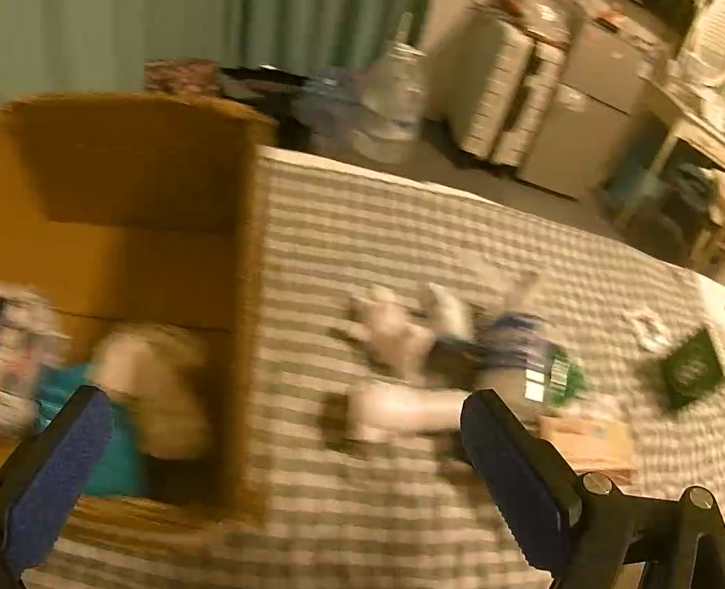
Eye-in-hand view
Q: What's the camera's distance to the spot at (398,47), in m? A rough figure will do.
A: 1.40 m
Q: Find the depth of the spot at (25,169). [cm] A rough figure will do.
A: 29 cm
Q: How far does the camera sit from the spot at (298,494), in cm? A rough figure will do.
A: 29 cm
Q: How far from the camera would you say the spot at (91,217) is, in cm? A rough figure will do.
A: 36 cm
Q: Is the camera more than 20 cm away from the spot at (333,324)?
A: yes
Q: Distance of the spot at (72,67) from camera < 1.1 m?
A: yes
